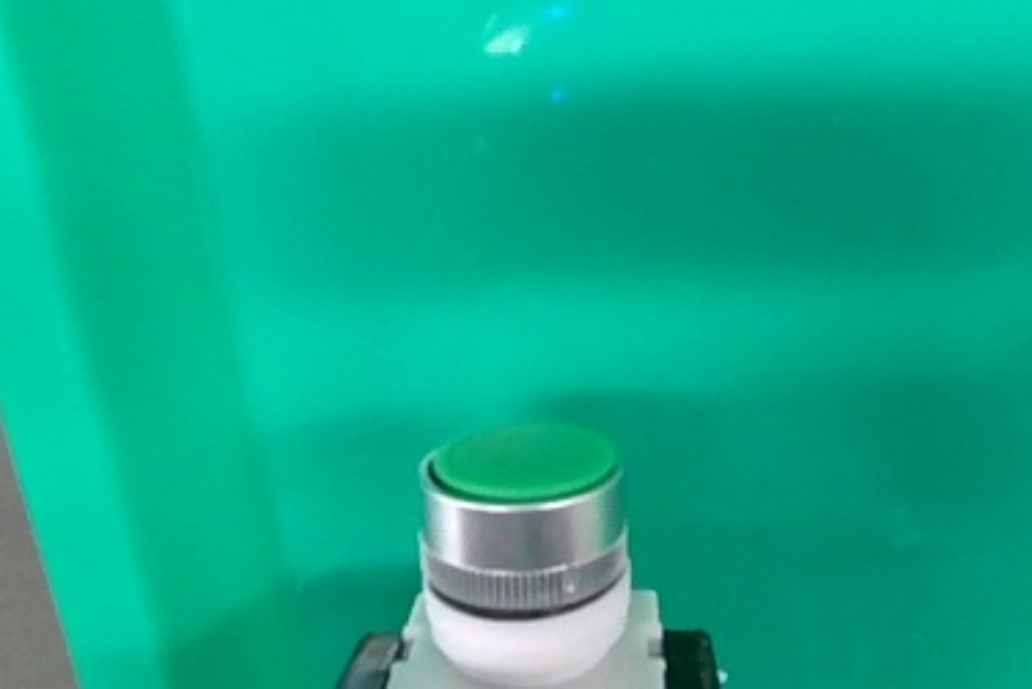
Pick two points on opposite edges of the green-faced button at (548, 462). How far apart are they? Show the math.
True size: about 2.5 cm
Edges: (432, 462), (616, 462)
Size in pixels = 616 - 432 = 184 px
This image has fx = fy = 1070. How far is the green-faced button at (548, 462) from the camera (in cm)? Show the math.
Depth = focal length * true size / size in pixels = 1070 * 2.5 / 184 = 14.5 cm
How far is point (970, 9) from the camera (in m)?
0.16
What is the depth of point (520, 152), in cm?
16.3
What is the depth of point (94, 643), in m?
0.16
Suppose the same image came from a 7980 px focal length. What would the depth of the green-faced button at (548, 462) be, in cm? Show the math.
Depth = focal length * true size / size in pixels = 7980 * 2.5 / 184 = 108.4 cm
